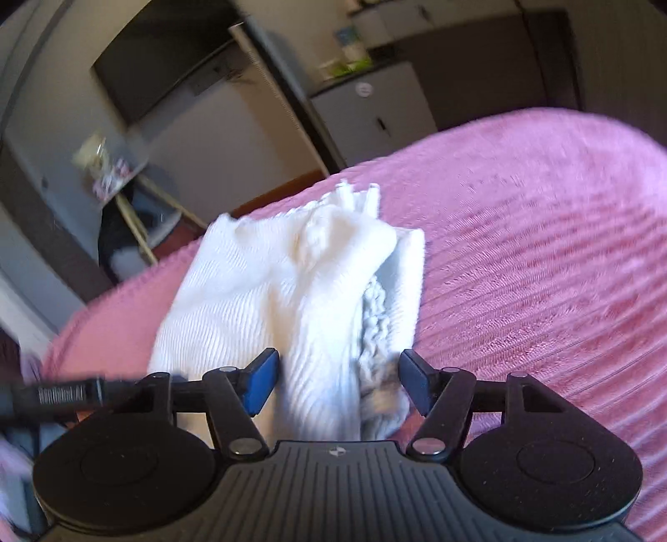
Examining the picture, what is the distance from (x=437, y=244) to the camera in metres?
0.21

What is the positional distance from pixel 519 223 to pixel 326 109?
3.508 feet

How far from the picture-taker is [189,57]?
1.15 m

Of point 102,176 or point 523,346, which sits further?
point 102,176

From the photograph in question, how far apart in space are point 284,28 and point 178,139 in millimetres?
922

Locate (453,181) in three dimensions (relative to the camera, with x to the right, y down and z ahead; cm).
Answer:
(10.5, -9.4, 25.6)

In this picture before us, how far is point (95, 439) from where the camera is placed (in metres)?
0.05

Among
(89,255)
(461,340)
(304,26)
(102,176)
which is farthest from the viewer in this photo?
(89,255)

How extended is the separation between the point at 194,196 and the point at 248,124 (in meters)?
0.63

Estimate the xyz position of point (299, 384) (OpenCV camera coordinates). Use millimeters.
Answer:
(-17, 43, 130)

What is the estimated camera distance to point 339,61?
1.14 m

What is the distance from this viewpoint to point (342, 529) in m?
0.04

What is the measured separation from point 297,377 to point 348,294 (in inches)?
1.95

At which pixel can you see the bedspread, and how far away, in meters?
(542, 271), 0.153 meters

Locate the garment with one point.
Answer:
(292, 292)

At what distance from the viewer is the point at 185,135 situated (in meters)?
1.55

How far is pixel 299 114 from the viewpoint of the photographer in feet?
4.00

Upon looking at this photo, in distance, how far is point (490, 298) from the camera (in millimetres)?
160

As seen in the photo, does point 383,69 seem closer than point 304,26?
Yes
